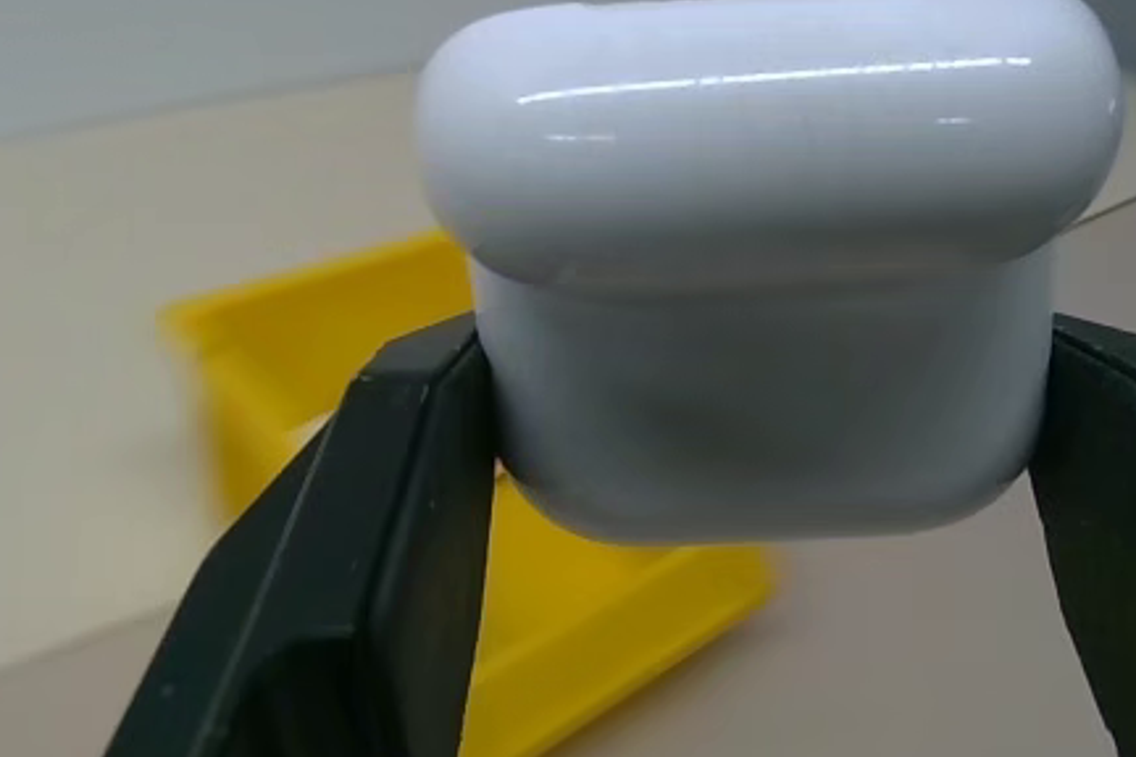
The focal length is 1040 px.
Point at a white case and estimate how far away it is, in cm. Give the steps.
Position in the image: (766, 258)
Edges: (474, 287), (1046, 246)
Size in the image = sqrt((1046 - 474)**2 + (287 - 246)**2) = 573 px
Actual size ~ 4.4 cm
Depth = focal length * actual size / size in the image = 1040 * 4.4 / 573 = 8.0 cm
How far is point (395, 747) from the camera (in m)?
0.07
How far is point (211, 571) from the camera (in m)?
0.07
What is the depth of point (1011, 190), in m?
0.07
